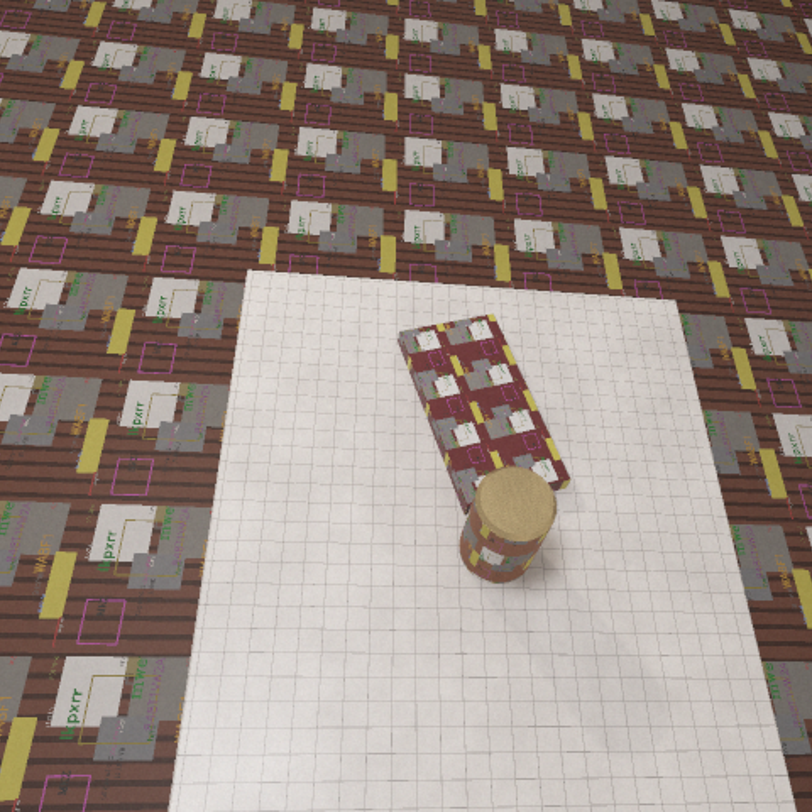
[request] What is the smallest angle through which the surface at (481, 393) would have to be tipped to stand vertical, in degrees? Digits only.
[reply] 90
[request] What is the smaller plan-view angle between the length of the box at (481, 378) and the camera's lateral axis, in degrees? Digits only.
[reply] 72
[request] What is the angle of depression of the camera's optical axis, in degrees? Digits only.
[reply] 56
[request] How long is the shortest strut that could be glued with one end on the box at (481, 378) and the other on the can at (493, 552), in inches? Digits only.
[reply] 0.3
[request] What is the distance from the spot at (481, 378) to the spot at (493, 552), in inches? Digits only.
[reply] 9.2
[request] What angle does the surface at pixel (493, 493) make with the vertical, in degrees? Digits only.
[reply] 90
